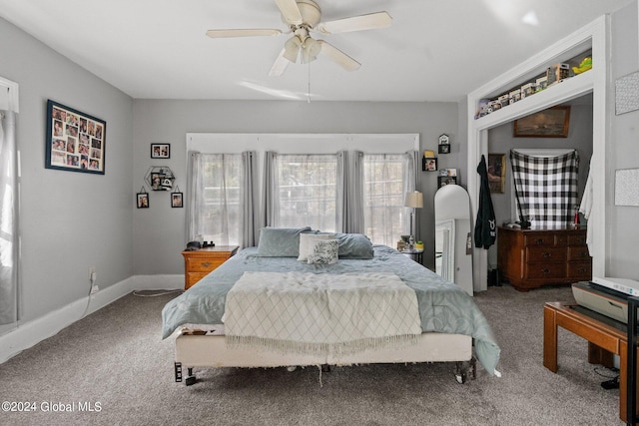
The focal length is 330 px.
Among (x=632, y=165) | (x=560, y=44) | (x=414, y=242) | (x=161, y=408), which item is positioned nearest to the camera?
(x=161, y=408)

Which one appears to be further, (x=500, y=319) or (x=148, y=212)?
(x=148, y=212)

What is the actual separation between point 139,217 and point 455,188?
430cm

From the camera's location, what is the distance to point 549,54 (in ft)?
9.98

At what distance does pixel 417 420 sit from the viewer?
1.87 meters

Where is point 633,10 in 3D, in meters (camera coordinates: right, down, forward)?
(2.21, -1.43, 2.32)

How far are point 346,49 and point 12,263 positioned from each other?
3317mm

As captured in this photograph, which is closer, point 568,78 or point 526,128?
point 568,78

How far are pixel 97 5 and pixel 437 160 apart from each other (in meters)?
4.09

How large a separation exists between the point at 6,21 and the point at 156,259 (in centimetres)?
292

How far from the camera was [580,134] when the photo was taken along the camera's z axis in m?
4.85

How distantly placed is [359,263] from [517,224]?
2.81m

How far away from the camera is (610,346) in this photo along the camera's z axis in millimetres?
1938

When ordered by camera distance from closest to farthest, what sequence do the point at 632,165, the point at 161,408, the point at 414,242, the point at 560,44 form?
1. the point at 161,408
2. the point at 632,165
3. the point at 560,44
4. the point at 414,242

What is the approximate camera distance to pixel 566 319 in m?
2.27

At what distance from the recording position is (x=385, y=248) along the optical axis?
404cm

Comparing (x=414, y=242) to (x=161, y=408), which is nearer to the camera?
(x=161, y=408)

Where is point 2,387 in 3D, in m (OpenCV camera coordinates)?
(-2.10, 1.15, 2.18)

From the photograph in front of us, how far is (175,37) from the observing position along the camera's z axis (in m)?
2.82

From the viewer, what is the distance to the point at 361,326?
2176 mm

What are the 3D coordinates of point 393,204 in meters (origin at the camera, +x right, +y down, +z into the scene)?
(1.05, -0.13, 4.64)

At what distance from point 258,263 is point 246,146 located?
6.50ft

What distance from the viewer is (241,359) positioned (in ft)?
7.04
